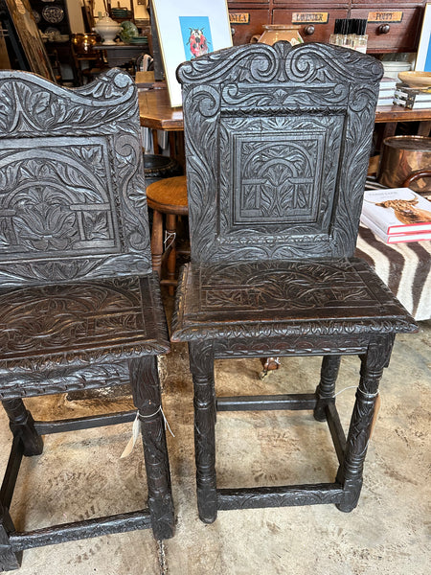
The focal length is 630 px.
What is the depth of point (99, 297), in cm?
135.7
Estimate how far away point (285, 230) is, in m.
1.50
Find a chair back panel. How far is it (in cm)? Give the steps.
Position in the image: (277, 149)
Endpoints: (252, 259), (304, 44)
Size in the image = sqrt((304 - 252)^2 + (259 - 44)^2) = 221 px
Physical size ≈ 49.6 cm
Distance = focal length * physical size / size in the image = 630 * 49.6 / 221 = 141.4 cm
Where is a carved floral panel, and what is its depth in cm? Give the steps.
Position in the image: (277, 175)
Endpoints: (221, 241), (322, 117)
Size in the image = sqrt((322 - 221)^2 + (241 - 117)^2) = 160 px
Physical size ≈ 36.9 cm
Distance = focal length * physical size / size in the image = 630 * 36.9 / 160 = 145.3 cm
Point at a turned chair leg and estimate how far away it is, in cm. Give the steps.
Position in the image: (154, 444)
Endpoints: (143, 357), (166, 538)
Size in the image = sqrt((166 - 143)^2 + (538 - 357)^2) = 182 px
Physical size ≈ 38.8 cm
Distance = focal length * physical size / size in the image = 630 * 38.8 / 182 = 134.3 cm
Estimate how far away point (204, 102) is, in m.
1.35
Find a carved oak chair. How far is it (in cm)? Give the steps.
Position in the image: (282, 245)
Endpoints: (274, 46), (289, 502)
Size in the image = sqrt((289 - 274)^2 + (502 - 46)^2) = 456 px
Physical size ≈ 101.0 cm
Distance = focal length * physical size / size in the image = 630 * 101.0 / 456 = 139.5 cm
